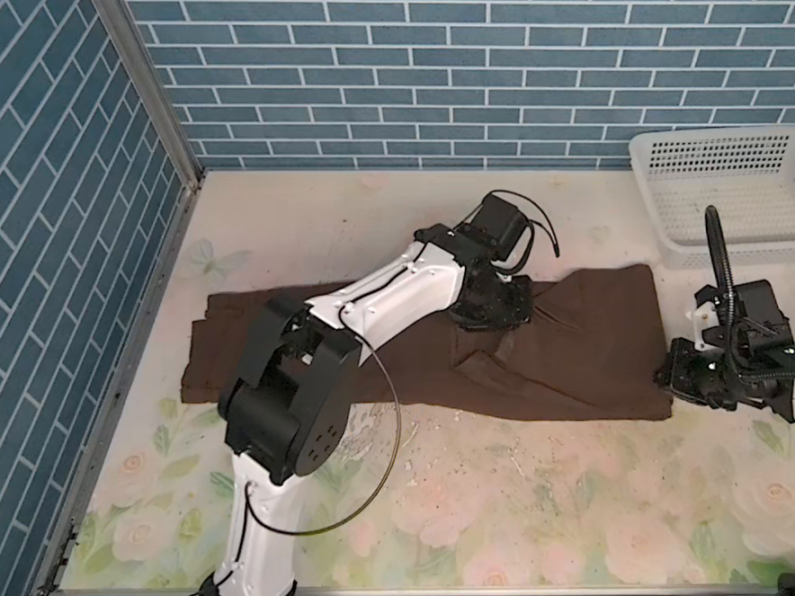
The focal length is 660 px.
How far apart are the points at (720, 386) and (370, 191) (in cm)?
70.7
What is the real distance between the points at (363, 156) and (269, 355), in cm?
75.7
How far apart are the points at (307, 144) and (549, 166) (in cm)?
45.7
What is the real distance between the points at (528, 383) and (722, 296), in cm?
31.9
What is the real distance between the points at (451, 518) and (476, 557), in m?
0.056
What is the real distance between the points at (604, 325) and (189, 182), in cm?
82.5
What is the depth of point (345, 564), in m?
0.809
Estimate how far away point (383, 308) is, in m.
0.595
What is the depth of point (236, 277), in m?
1.089
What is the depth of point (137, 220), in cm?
109.7
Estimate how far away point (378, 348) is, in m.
0.608
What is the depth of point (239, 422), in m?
0.547
